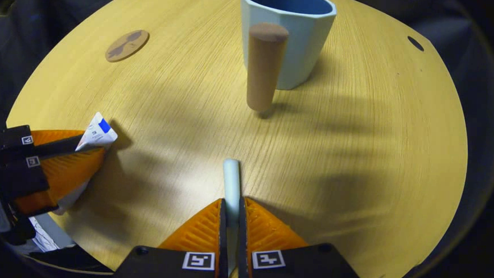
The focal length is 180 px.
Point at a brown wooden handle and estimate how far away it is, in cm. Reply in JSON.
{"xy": [267, 33], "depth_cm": 8.2}
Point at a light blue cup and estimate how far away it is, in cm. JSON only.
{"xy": [288, 6], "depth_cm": 14.0}
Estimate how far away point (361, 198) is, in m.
0.127
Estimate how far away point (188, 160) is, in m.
0.158
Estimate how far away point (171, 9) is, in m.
0.276
